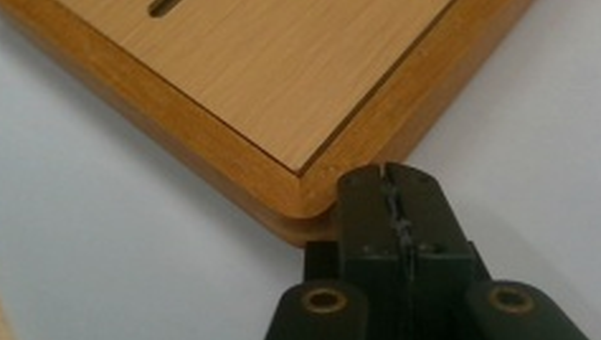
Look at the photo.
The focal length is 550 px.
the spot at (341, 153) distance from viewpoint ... 3.9 inches.
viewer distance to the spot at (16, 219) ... 5.3 inches.
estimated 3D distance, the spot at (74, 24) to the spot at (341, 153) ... 2.8 inches.
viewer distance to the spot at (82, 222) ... 5.2 inches.
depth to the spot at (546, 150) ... 4.9 inches.
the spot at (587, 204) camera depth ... 4.7 inches.
